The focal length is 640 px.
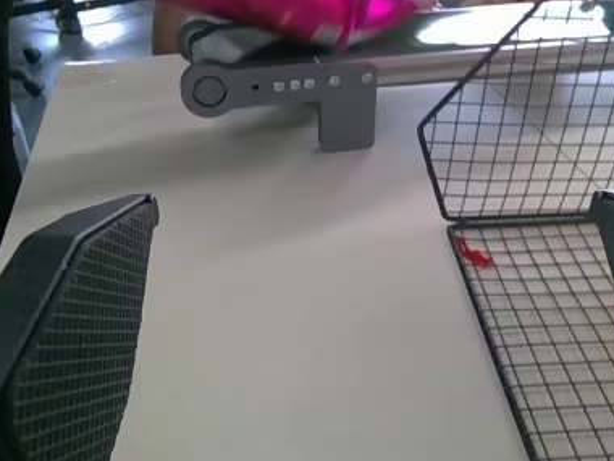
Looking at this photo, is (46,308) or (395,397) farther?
(395,397)

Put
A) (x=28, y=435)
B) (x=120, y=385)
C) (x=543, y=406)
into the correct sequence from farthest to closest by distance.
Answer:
(x=543, y=406) > (x=120, y=385) > (x=28, y=435)

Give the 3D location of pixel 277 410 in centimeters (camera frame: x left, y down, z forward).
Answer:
(1.3, 8.0, 29.4)

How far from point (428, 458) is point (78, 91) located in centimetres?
46.5

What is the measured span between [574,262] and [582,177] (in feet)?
0.311

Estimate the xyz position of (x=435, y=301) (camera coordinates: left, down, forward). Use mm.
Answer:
(-69, 38, 349)

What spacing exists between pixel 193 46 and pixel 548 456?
1.121 feet

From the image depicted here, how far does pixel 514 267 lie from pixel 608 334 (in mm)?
63

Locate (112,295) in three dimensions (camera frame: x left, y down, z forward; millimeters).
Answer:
(24, 8, 81)

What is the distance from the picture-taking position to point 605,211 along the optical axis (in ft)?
0.320

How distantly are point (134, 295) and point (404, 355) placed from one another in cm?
24.6

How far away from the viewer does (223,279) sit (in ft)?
1.204

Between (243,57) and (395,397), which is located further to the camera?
(243,57)

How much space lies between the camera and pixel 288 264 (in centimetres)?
37.6

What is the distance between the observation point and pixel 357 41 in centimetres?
46.6

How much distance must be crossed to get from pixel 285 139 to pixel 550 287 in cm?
23.0

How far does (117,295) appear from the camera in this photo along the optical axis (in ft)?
0.273

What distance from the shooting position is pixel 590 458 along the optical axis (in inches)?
10.62

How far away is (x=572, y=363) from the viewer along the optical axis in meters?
0.309

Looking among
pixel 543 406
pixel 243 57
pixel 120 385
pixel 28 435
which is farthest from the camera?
pixel 243 57

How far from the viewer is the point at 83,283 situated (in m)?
0.073

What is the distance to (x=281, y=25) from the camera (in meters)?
0.427

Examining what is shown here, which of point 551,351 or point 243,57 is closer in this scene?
point 551,351
